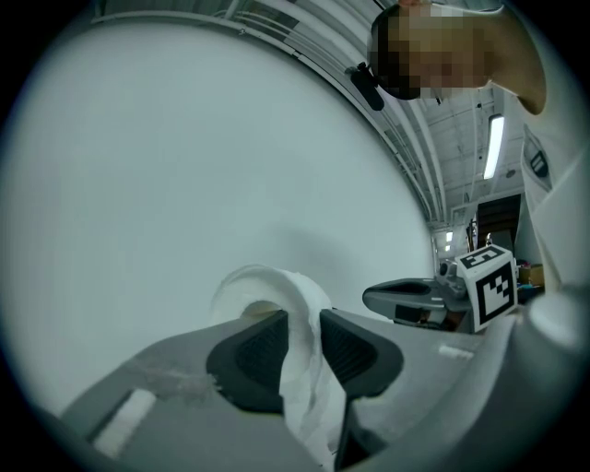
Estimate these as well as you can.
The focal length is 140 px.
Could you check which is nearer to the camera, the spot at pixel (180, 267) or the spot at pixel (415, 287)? spot at pixel (415, 287)
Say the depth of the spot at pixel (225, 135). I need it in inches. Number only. 11.3
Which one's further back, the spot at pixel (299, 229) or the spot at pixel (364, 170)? spot at pixel (364, 170)
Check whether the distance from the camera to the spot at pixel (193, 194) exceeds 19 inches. No
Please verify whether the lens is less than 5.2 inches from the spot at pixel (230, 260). No
